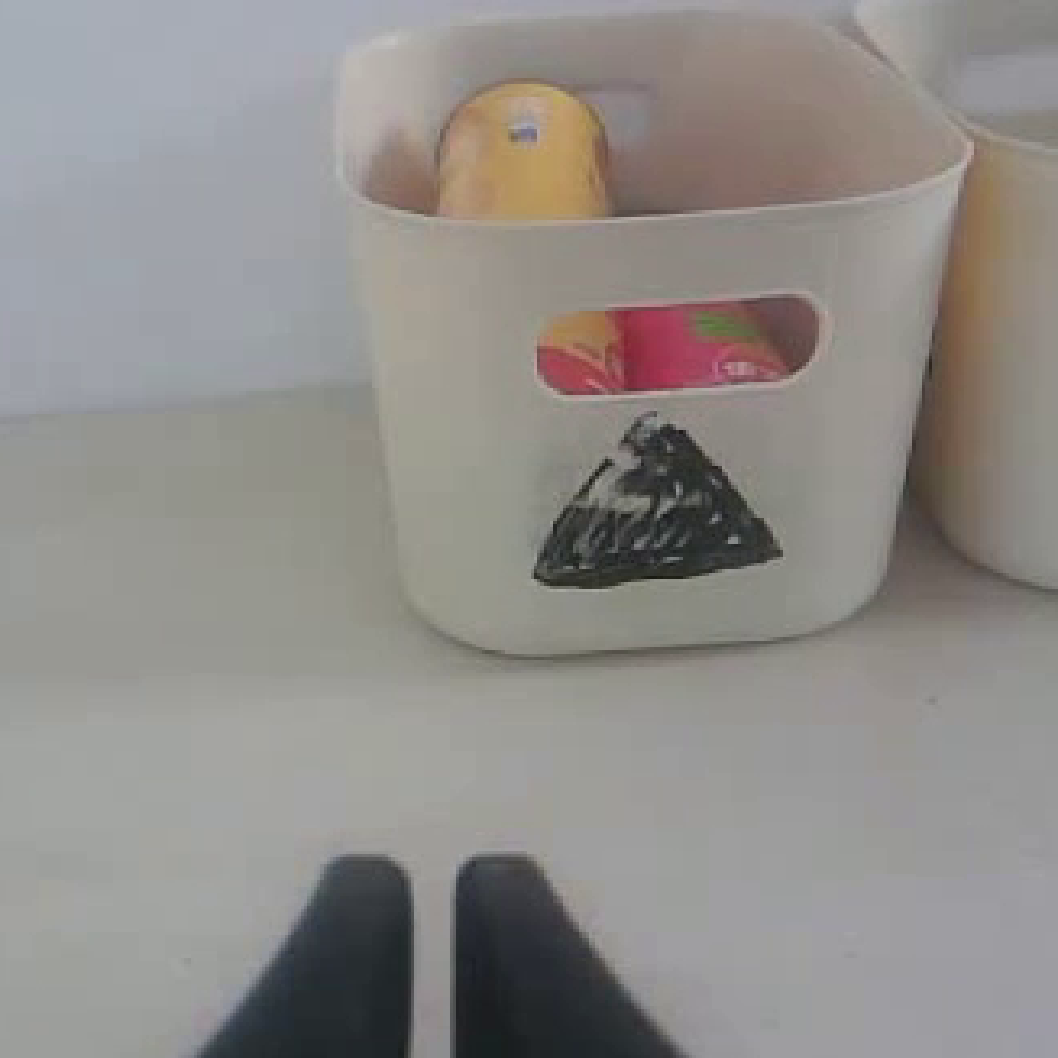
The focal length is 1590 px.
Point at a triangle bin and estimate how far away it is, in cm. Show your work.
Pixel: (483, 512)
Edges: (369, 351), (934, 310)
Size in the image = sqrt((934 - 369)**2 + (351 - 310)**2) = 566 px
Real size ~ 16.1 cm
Depth = focal length * real size / size in the image = 1590 * 16.1 / 566 = 45.2 cm
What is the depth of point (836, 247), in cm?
42.4
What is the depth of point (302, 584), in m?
0.559
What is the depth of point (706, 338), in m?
0.525
